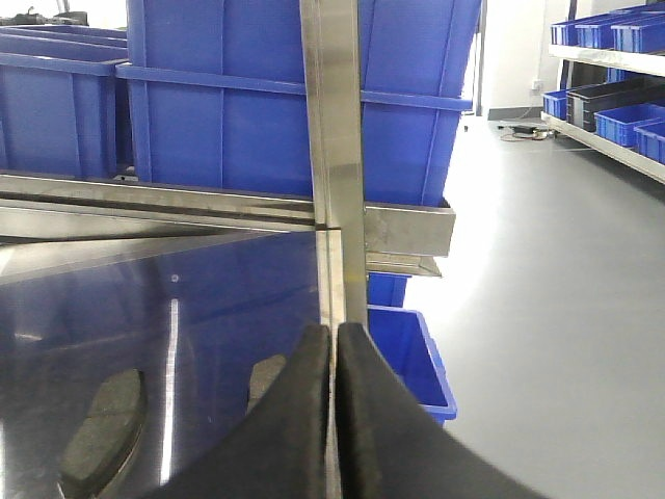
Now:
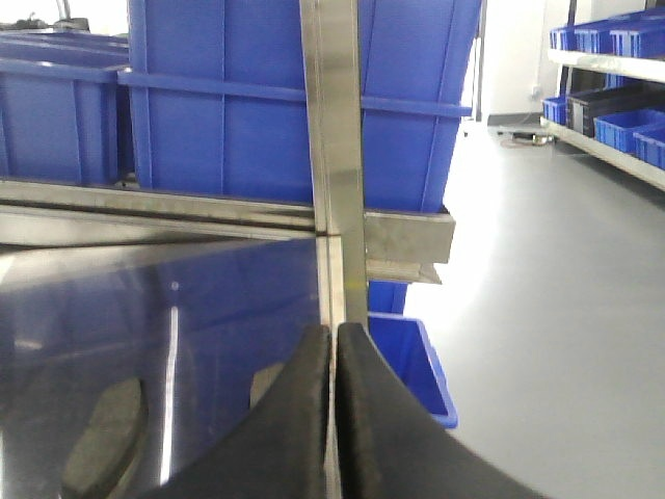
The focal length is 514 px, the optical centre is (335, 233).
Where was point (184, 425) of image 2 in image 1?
[183, 416]
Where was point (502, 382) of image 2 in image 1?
[501, 375]
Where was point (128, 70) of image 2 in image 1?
[126, 63]
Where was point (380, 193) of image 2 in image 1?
[380, 186]
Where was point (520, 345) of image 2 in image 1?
[519, 339]
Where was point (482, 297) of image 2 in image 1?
[482, 292]
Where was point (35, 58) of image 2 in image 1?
[34, 52]
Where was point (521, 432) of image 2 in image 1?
[520, 426]
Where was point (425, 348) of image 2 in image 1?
[425, 340]
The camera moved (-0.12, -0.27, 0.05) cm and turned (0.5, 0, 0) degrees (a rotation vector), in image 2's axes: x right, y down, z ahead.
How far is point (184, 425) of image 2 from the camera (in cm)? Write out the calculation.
Same point in image 1: (183, 416)
Lens distortion: small
Corrected for the turn = (183, 416) rotated by (-0.5, 0, 0) degrees = (183, 421)
Parallax in y = 421 − 425 = -4 px, too small to triangulate
Depth ≈ 35.7 cm
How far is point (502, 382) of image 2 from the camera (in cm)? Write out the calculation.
Same point in image 1: (501, 375)
Lens distortion: small
Corrected for the turn = (501, 375) rotated by (-0.5, 0, 0) degrees = (501, 380)
Parallax in y = 380 − 382 = -2 px, too small to triangulate
Depth ≈ 174.3 cm
